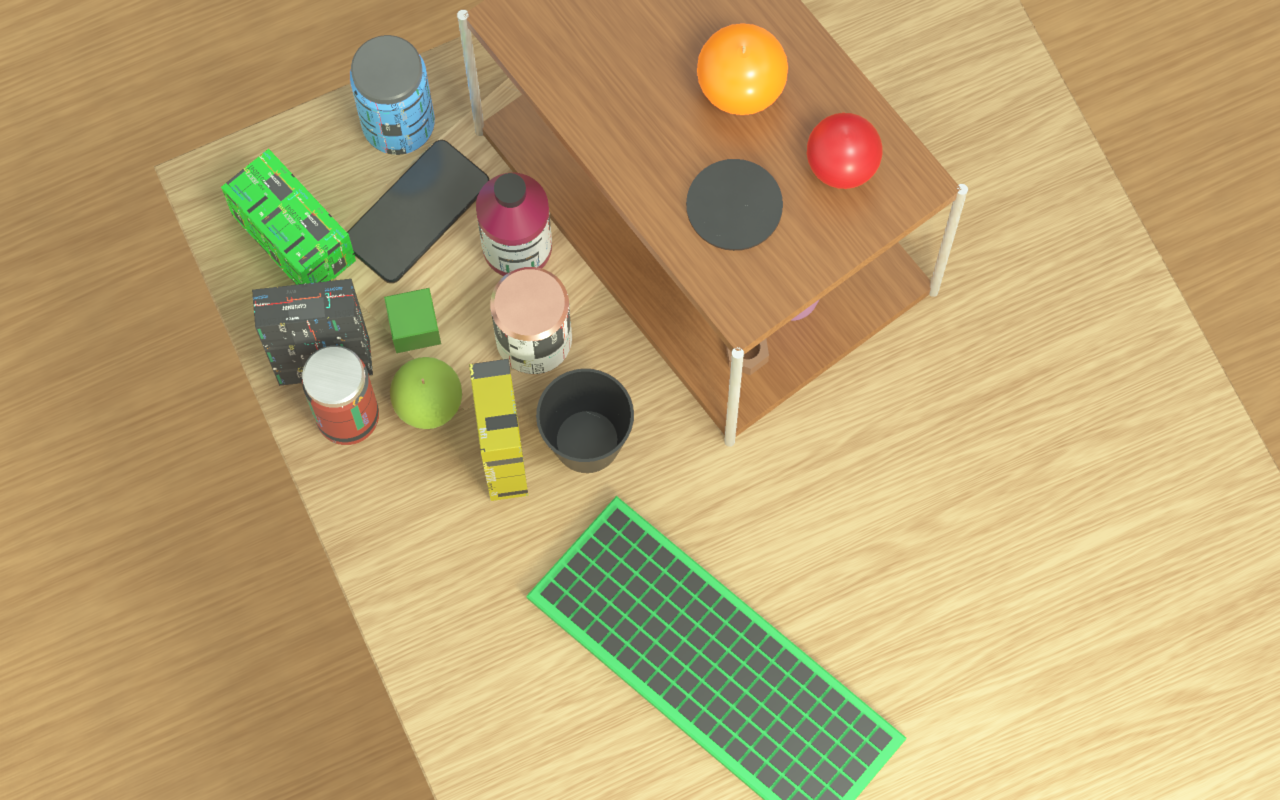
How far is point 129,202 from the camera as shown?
3.577m

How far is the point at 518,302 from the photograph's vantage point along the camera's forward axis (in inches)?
105.23

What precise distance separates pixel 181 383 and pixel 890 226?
1.268 meters

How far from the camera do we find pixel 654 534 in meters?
2.705

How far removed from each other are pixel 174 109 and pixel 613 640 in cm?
125.0

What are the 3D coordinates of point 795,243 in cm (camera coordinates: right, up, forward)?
(13.7, 13.8, 251.6)

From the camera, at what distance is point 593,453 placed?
8.987ft

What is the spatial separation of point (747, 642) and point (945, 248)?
41.3 cm

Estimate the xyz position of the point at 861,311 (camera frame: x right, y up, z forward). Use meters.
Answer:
(0.215, 0.086, 2.766)

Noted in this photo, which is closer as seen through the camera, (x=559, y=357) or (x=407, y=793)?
(x=559, y=357)

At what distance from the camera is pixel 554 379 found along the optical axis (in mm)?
2675

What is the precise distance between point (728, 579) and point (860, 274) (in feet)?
1.079

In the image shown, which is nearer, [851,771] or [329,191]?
[851,771]

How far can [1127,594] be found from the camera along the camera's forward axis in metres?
2.700

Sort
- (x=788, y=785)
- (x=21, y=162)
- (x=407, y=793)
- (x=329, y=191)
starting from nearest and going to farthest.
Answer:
(x=788, y=785), (x=329, y=191), (x=407, y=793), (x=21, y=162)

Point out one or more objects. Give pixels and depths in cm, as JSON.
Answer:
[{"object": "jar", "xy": [340, 395], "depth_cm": 262.2}, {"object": "box", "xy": [498, 429], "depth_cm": 257.6}]

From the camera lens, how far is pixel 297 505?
3.459 m

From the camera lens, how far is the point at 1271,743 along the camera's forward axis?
265.7 cm
